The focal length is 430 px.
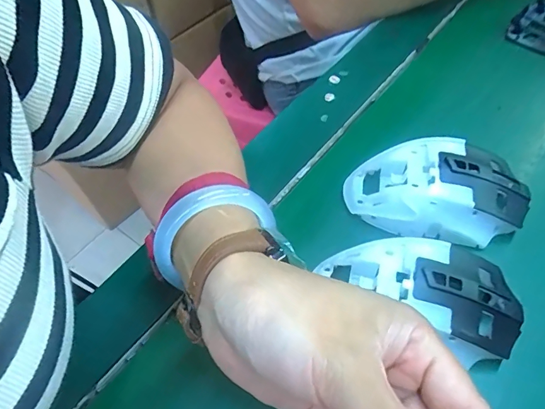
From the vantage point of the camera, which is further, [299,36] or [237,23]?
[237,23]

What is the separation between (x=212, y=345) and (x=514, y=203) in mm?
217

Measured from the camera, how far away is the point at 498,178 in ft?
0.913

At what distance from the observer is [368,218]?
0.963 feet

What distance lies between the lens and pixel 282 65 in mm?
649

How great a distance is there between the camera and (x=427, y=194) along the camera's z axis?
0.272 metres

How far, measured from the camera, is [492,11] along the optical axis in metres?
0.416

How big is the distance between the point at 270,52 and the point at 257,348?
57.7 cm

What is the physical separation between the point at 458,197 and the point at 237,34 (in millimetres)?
524

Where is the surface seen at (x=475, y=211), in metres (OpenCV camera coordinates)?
(0.127, 0.005, 0.268)

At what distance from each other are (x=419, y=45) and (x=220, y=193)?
0.297 m

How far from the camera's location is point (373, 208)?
0.288m

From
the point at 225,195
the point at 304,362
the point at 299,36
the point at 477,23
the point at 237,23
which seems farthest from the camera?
the point at 237,23

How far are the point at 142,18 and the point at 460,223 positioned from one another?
9.30 inches

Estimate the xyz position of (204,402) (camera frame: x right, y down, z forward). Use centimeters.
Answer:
(-4.2, 12.1, 25.5)

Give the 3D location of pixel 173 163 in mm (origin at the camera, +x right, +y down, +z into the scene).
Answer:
(-64, -27, 275)

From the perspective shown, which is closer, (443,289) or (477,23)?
(443,289)

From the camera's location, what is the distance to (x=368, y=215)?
292 mm

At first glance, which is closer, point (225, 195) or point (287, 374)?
point (287, 374)

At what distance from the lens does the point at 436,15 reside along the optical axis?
419 millimetres

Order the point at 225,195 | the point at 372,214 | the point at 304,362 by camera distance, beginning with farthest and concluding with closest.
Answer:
the point at 372,214 > the point at 225,195 > the point at 304,362

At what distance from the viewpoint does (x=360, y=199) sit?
29.5cm

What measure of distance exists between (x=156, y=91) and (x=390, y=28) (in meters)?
0.311
